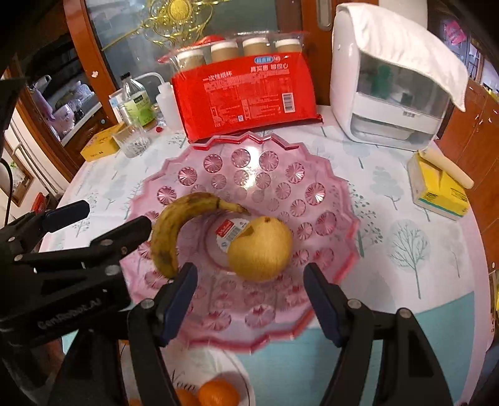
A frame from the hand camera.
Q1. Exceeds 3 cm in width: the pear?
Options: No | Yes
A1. Yes

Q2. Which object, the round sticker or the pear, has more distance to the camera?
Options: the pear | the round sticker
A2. the round sticker

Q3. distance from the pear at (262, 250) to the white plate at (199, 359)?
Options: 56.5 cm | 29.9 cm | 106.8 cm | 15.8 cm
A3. 15.8 cm

